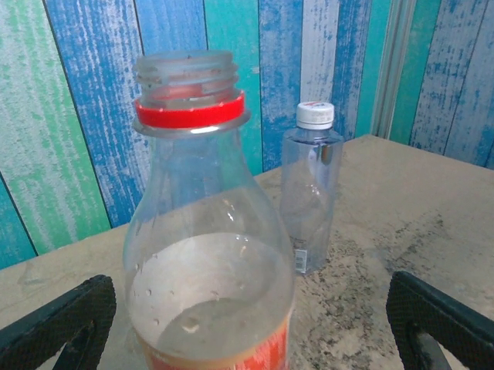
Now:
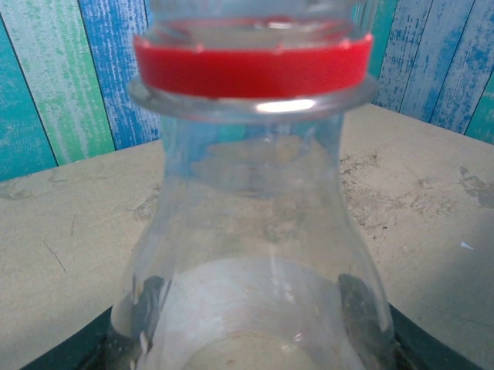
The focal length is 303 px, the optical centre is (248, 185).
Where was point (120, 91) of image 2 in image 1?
[115, 156]
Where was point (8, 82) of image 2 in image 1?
out of view
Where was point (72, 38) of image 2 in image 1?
[53, 99]
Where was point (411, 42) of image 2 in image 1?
[455, 75]
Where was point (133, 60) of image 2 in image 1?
[131, 118]
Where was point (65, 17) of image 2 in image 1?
[44, 74]
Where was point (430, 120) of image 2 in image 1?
[486, 163]
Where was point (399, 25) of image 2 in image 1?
[437, 58]
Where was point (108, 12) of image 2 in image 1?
[98, 65]
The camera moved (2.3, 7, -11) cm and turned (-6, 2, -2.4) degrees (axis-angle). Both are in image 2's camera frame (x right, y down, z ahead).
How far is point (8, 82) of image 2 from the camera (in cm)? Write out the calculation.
Match in image 1: out of view, so can't triangulate
Depth ≈ 41.2 cm
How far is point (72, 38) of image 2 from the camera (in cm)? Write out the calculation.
Match in image 1: (53, 99)
Lens distortion: small
With the camera's turn undone = (53, 99) rotated by (6, -2, 2.4) degrees = (34, 52)
Shift in x = 34 − 72 = -38 px
Pixels from centre = 34 − 248 = -214 px
Depth = (focal length × move right − pixels from centre × move ahead) ÷ shift = (303 × 2.3 − (-214) × (-11)) ÷ (-38) = (696.9 − 2354) ÷ (-38) = -1657.1 ÷ (-38) = 43.6 cm
